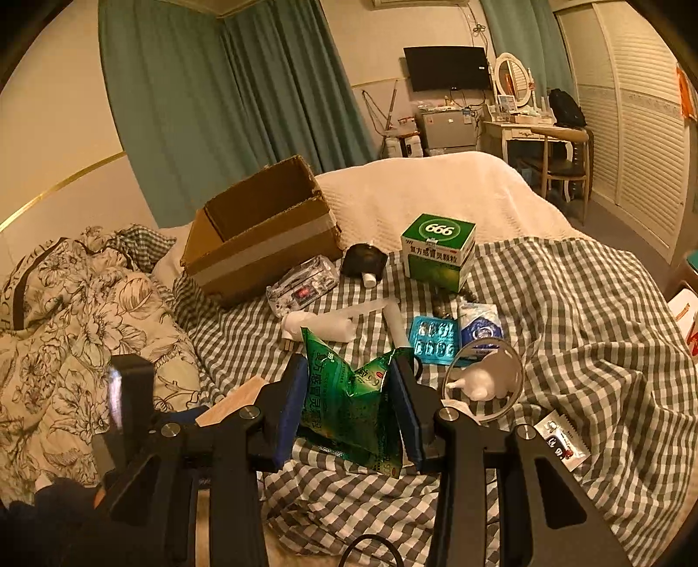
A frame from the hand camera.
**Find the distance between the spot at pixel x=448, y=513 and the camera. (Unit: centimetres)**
4 centimetres

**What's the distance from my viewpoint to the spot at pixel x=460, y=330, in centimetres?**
30 centimetres

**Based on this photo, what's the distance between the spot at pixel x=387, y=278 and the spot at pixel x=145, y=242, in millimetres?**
813 millimetres

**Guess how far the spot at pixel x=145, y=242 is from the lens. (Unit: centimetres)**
72 centimetres

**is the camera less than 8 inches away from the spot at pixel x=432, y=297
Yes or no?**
no

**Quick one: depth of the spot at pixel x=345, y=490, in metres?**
0.20 metres

